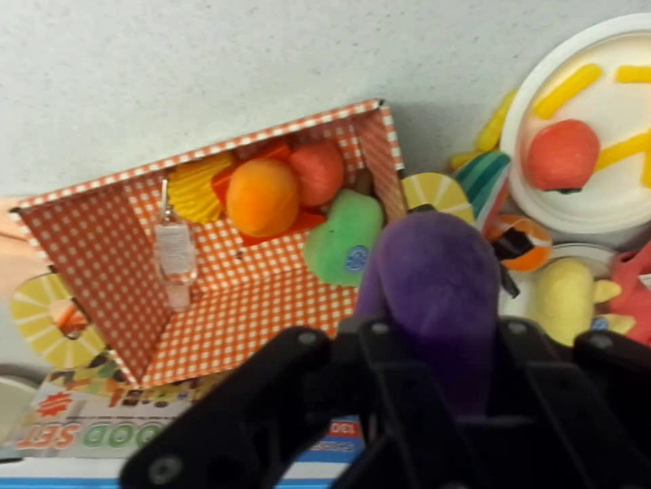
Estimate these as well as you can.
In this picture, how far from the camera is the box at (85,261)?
It's roughly 15.3 inches from the lens.
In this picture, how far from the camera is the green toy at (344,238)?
It's roughly 15.3 inches from the lens.
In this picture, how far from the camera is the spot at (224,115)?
It's roughly 16.1 inches from the lens.
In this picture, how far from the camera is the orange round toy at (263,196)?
It's roughly 13.4 inches from the lens.
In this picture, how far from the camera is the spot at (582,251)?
It's roughly 17.9 inches from the lens.
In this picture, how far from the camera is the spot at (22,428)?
It's roughly 15.9 inches from the lens.
